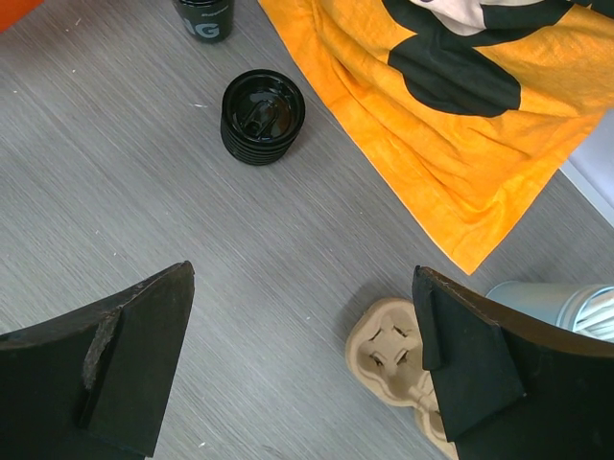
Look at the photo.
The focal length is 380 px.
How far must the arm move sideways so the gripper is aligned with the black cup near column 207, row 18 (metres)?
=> Left: 0.117 m
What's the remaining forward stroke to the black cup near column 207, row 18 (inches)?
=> 15.2 in
